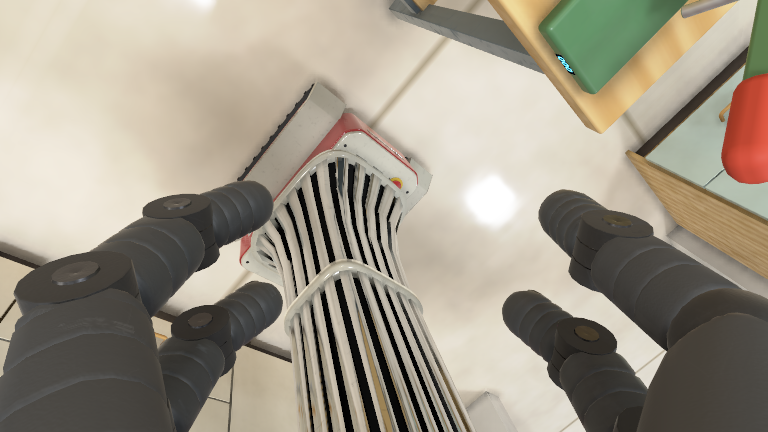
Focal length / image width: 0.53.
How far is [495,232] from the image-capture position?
1683 millimetres

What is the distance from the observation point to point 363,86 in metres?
1.25

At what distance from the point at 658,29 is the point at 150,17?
110.0 centimetres

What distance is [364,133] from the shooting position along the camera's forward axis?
3.531ft

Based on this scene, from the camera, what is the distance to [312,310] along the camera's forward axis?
786 mm

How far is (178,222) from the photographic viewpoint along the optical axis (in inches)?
3.83

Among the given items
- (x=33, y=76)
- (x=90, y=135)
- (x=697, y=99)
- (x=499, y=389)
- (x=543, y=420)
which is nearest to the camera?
(x=33, y=76)

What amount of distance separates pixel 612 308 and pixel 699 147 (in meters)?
1.04

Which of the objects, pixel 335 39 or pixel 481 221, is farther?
pixel 481 221

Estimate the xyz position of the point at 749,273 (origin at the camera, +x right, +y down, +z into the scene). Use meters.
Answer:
(1.472, 0.232, 1.661)

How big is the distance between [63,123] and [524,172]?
1466mm

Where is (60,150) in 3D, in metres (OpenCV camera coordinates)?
(-0.885, -0.179, 1.128)

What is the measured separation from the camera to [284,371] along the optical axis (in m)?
1.58

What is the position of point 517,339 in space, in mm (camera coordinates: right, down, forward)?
(676, 626, 2089)

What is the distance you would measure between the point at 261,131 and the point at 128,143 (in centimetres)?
36.4

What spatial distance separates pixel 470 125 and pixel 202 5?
86.7 centimetres

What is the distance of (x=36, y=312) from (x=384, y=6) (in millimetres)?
1242

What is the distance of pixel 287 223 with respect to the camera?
40.79 inches

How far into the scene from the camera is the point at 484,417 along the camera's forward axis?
2181 millimetres

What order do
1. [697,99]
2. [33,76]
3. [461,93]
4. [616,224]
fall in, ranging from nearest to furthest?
[616,224]
[33,76]
[461,93]
[697,99]

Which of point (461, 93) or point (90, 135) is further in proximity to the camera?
point (461, 93)

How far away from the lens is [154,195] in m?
1.25

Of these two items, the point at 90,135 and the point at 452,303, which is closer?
the point at 90,135
